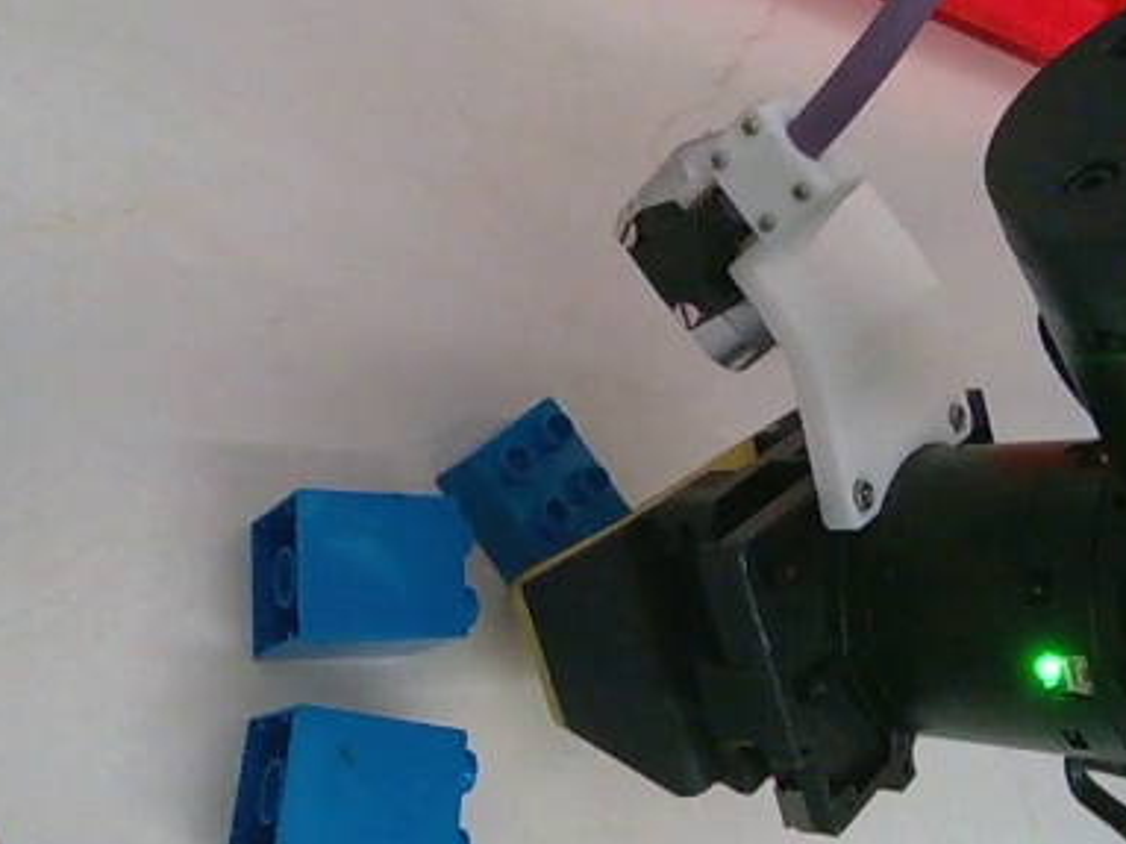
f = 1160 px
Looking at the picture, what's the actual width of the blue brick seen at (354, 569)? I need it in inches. 1.3
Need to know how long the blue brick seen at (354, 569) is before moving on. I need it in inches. 1.9
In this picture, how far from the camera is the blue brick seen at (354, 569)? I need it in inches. 9.5
